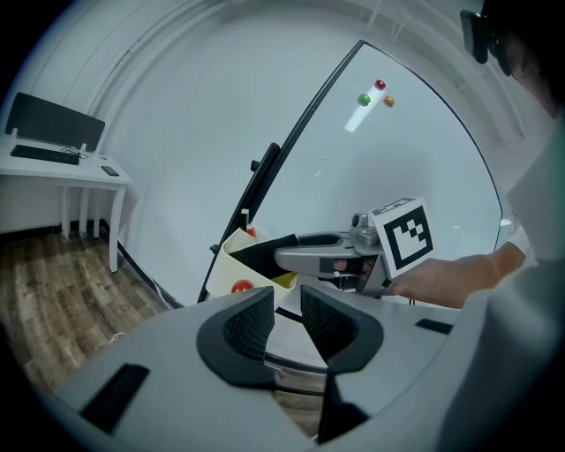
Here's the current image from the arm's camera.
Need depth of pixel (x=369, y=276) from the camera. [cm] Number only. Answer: 12.8
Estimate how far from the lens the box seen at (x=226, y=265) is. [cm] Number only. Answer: 17.7
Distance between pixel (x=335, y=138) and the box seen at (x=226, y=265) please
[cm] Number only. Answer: 31.2
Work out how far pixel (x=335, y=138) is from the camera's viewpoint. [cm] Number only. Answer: 24.1
